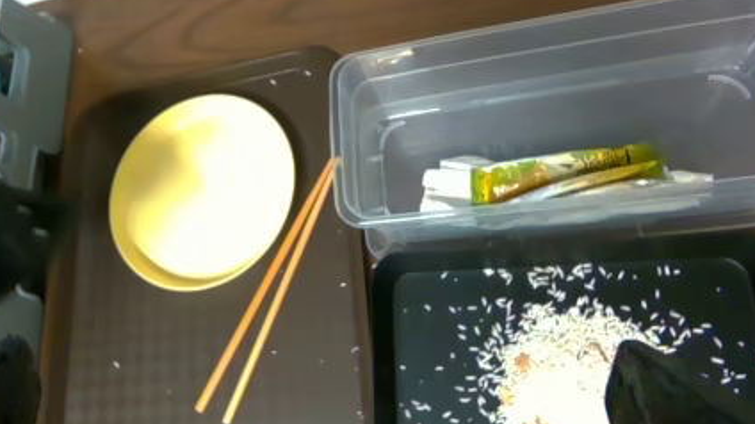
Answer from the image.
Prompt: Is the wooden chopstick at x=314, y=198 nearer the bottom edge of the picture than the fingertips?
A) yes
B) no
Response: B) no

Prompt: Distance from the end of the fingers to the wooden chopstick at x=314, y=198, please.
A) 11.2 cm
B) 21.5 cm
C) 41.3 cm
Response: C) 41.3 cm

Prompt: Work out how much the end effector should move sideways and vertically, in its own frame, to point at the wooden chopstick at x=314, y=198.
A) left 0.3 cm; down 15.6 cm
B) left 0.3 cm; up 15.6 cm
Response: A) left 0.3 cm; down 15.6 cm

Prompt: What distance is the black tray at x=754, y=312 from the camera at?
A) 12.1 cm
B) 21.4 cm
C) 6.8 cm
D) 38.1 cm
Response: D) 38.1 cm

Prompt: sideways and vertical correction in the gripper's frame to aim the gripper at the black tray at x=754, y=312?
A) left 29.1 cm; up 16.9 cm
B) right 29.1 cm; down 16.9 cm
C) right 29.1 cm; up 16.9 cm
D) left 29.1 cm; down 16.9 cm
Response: B) right 29.1 cm; down 16.9 cm

